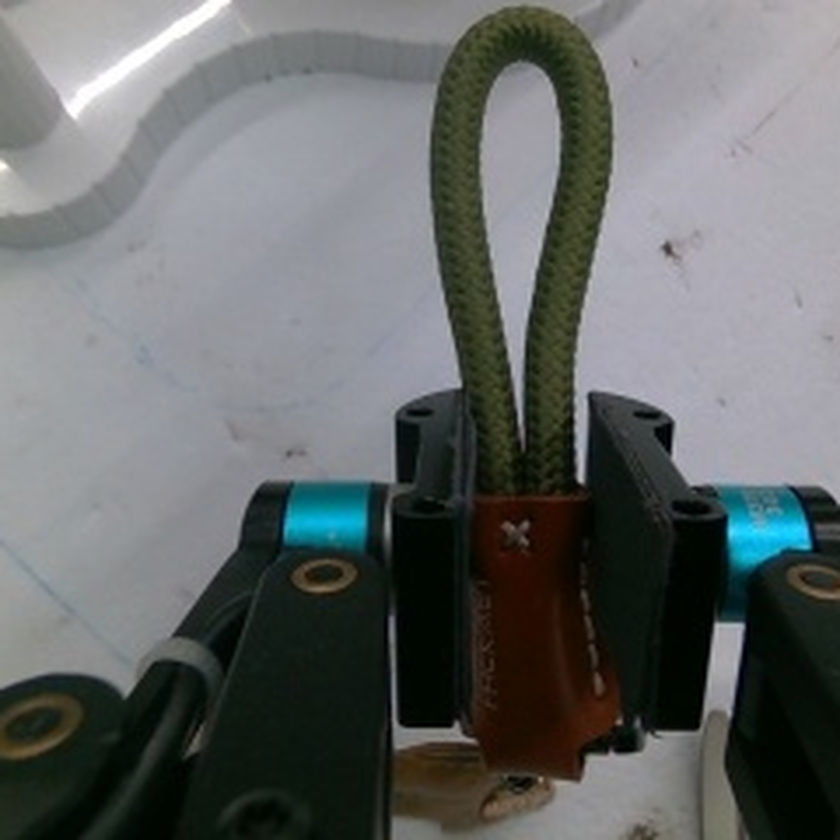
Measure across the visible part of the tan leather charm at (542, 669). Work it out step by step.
Physical size ~ 3.1 cm
Opposite edges: (542, 498), (542, 775)
Size in pixels = 775 - 498 = 277 px
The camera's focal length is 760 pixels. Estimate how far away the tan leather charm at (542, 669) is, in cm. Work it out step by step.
Distance = focal length * physical size / size in pixels = 760 * 3.1 / 277 = 8.5 cm
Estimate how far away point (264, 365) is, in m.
0.189
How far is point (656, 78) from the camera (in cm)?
21.9
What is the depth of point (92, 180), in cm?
17.9
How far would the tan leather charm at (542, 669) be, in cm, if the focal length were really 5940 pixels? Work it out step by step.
Distance = focal length * physical size / size in pixels = 5940 * 3.1 / 277 = 66.5 cm
